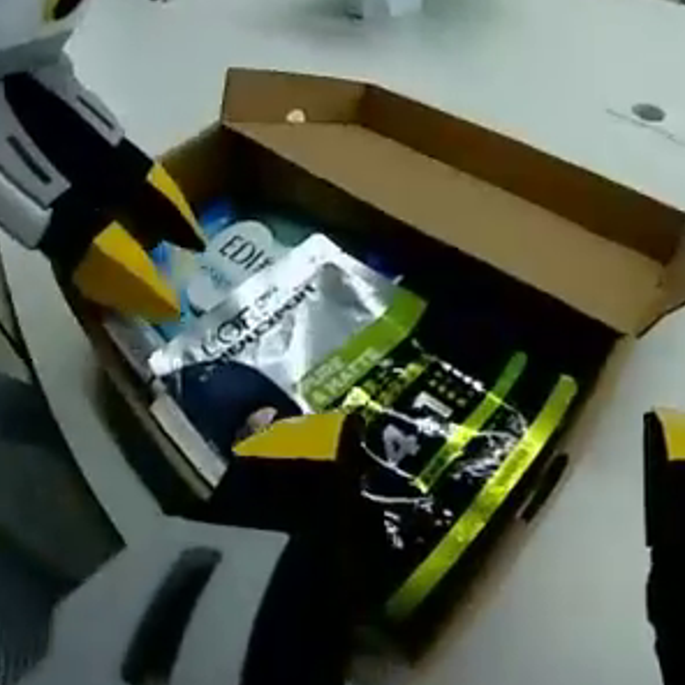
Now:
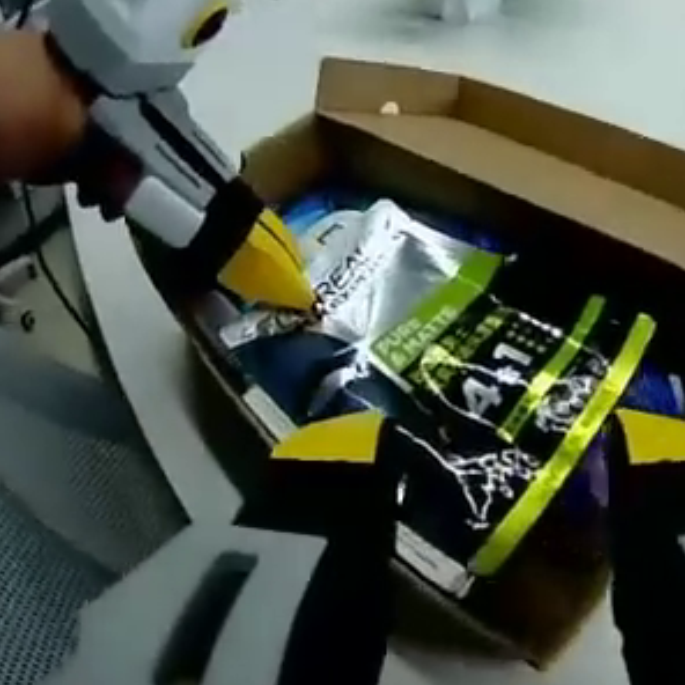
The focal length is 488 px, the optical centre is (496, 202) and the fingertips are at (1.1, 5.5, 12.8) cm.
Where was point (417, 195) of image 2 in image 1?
[324, 213]
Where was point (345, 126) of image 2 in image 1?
[246, 138]
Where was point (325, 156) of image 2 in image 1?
[230, 166]
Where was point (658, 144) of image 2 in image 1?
[559, 161]
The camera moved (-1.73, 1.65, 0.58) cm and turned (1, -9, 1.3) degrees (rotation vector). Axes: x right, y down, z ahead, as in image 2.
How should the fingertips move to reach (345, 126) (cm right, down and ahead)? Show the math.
In image 1: (246, 138)
Lens distortion: too large to triangulate
Estimated depth ≈ 30.2 cm
Right of the camera ≈ -9.7 cm
Down from the camera ≈ -4.9 cm
From the fingertips = (right, down, depth) - fingertips = (-9.7, -4.9, 30.2) - (1.1, 5.5, 12.8) = (-10.8, -10.4, 17.4) cm
If I closed now, would that point be between the fingertips? no
